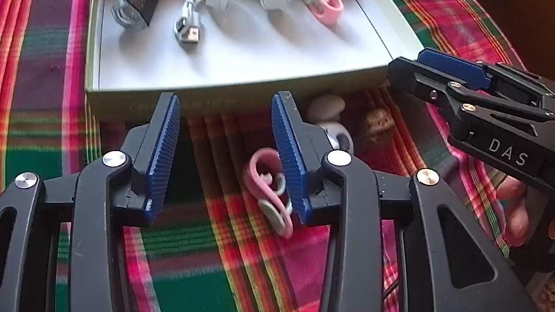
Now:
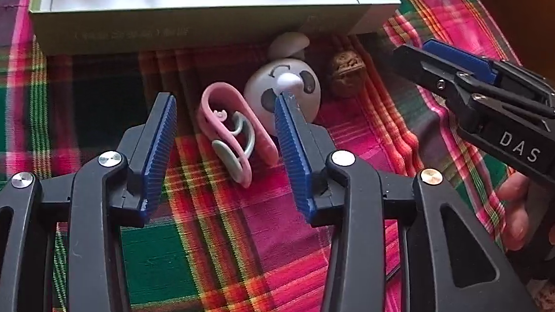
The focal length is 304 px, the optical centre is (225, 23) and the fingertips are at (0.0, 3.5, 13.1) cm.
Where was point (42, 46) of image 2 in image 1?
[95, 112]
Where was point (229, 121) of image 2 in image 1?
[273, 182]
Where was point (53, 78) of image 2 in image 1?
[108, 142]
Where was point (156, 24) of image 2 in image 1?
[206, 95]
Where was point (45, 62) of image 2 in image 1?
[98, 127]
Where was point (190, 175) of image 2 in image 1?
[238, 229]
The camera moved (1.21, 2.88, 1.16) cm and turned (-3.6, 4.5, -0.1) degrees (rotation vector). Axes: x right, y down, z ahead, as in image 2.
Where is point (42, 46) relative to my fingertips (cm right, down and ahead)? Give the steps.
In image 1: (95, 112)
Lens distortion: too large to triangulate
Estimated depth ≈ 13.7 cm
Right of the camera ≈ -9.5 cm
Down from the camera ≈ 1.2 cm
Offset = (right, down, depth) - fingertips = (-9.5, 1.2, 13.7) - (0.0, 3.5, 13.1) = (-9.5, -2.3, 0.6) cm
Between the fingers? no
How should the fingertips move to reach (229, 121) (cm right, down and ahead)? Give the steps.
In image 1: (273, 182)
Lens distortion: too large to triangulate
Estimated depth ≈ 14.1 cm
Right of the camera ≈ 0.2 cm
Down from the camera ≈ 4.7 cm
Offset = (right, down, depth) - fingertips = (0.2, 4.7, 14.1) - (0.0, 3.5, 13.1) = (0.2, 1.2, 1.0) cm
Between the fingers? maybe
